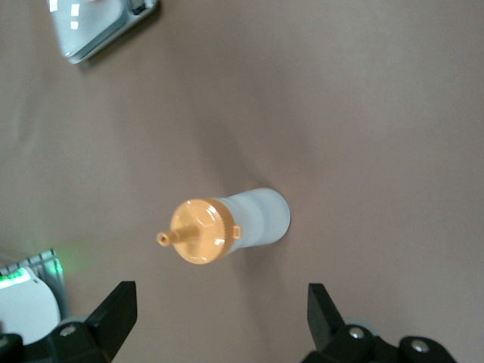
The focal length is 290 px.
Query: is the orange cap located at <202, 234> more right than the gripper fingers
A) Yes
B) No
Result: B
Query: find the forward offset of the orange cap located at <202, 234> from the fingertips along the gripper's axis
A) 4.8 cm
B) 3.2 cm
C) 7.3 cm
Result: C
